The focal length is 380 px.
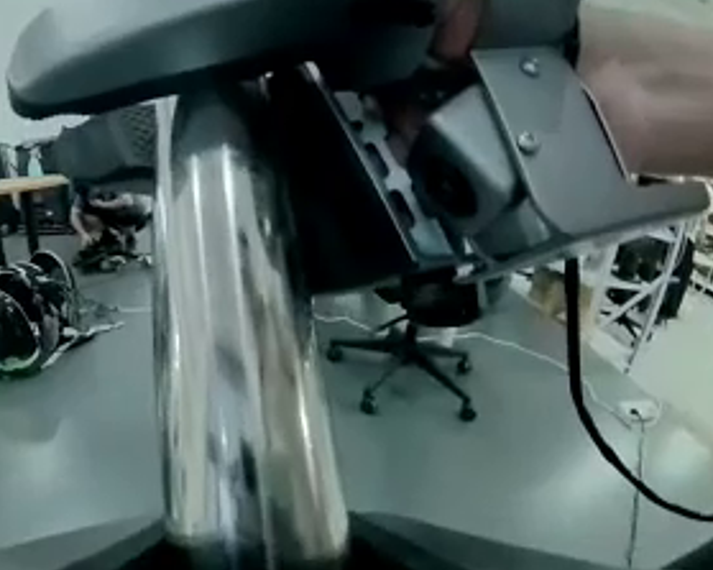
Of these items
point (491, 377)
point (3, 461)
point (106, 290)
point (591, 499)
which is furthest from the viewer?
point (106, 290)

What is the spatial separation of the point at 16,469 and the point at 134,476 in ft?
1.333

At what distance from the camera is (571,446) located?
1.420 meters

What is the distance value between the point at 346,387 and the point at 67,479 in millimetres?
1102

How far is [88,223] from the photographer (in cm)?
289.2

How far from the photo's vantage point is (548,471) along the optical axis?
4.151 ft

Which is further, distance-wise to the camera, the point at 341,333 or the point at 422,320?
the point at 341,333

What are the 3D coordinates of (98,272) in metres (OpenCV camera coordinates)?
(-1.919, -0.135, 2.478)

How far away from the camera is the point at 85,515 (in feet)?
2.515

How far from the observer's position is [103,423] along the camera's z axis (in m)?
1.111

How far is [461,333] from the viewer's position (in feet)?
7.382

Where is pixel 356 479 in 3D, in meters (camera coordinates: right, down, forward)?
(0.019, 0.596, 1.111)

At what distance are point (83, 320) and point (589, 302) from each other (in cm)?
311.6

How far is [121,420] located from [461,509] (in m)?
1.186

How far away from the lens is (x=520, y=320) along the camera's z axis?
8.531 ft

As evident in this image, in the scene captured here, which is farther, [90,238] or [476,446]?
[90,238]

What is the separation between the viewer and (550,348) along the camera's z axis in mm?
2246

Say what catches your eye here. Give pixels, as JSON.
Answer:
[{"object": "chrome tube", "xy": [244, 374]}]
